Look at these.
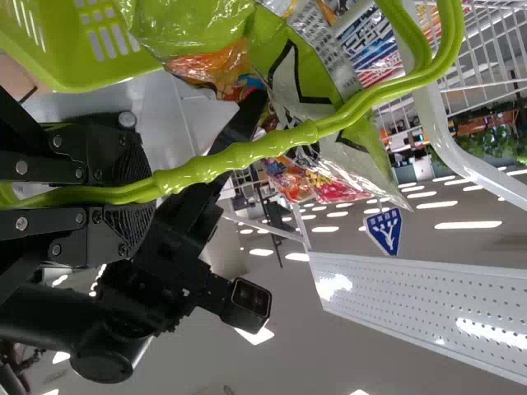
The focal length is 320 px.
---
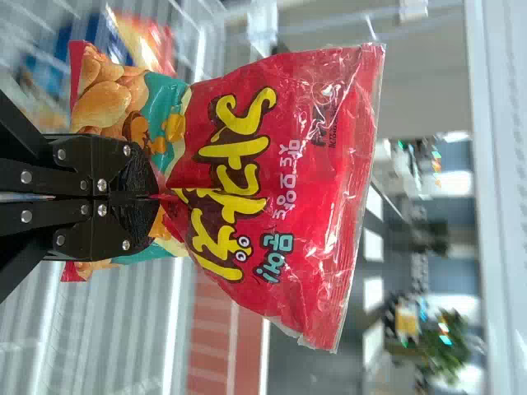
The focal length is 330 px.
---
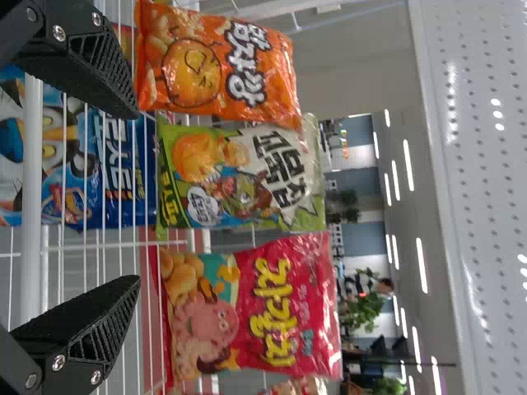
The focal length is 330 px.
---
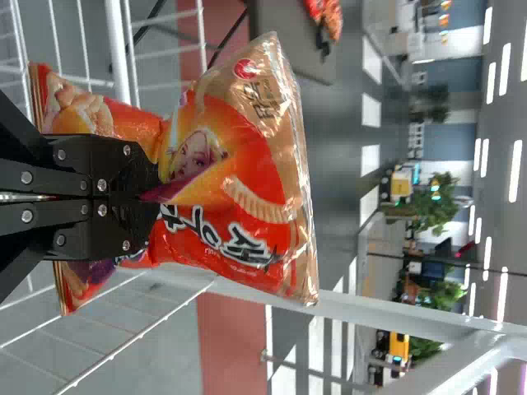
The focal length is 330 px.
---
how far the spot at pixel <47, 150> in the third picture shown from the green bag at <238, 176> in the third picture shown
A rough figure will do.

24 cm

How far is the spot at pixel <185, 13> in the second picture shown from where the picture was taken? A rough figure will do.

47 cm

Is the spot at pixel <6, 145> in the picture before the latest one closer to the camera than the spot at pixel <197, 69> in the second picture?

yep

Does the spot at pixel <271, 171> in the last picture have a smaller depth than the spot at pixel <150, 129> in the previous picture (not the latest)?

yep

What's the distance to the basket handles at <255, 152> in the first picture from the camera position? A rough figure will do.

14 cm

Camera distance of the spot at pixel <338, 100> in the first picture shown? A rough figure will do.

15 cm

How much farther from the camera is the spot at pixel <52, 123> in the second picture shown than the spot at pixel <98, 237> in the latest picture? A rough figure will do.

26 cm

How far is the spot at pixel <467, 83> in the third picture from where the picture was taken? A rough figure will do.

41 cm

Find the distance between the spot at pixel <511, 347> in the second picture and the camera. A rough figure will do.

25 cm

